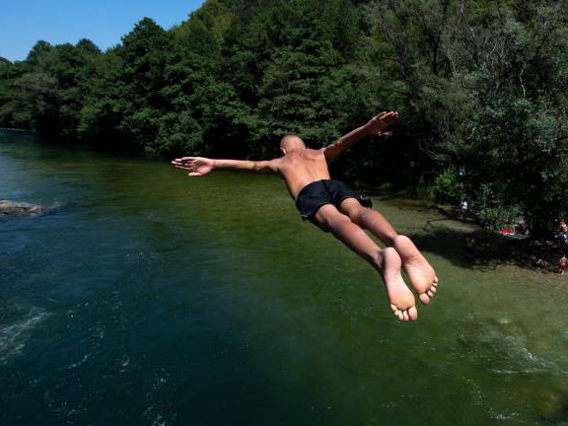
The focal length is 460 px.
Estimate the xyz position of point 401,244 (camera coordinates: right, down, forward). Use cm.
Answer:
(110, 29, 435)

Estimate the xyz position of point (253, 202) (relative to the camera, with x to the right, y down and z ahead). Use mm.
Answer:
(-1732, -588, 25911)

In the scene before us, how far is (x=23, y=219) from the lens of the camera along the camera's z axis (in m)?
21.1

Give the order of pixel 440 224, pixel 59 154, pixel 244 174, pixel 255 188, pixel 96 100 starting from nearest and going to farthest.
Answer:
1. pixel 440 224
2. pixel 255 188
3. pixel 244 174
4. pixel 59 154
5. pixel 96 100

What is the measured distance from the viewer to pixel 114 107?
162ft

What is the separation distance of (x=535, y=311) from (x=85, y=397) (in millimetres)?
11931

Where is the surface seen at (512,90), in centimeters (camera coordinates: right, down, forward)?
(772, -417, 1604)

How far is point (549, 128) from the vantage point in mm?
14861

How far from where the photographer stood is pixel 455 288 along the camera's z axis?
14737mm

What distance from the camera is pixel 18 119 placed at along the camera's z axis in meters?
72.4

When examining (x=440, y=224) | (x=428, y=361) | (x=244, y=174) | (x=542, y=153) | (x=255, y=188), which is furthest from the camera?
(x=244, y=174)

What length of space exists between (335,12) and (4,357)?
149 ft

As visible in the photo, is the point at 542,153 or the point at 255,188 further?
the point at 255,188

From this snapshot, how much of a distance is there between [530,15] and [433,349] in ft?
60.7

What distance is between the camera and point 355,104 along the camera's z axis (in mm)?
31195

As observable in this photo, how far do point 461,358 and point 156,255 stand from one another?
10.9 metres

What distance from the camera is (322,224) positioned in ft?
17.1

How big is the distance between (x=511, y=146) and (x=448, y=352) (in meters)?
8.59

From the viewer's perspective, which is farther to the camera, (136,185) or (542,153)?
(136,185)

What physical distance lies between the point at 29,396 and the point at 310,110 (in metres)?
28.1

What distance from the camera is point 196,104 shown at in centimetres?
4566

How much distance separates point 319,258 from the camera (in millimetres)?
17053

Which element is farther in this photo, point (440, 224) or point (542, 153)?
point (440, 224)
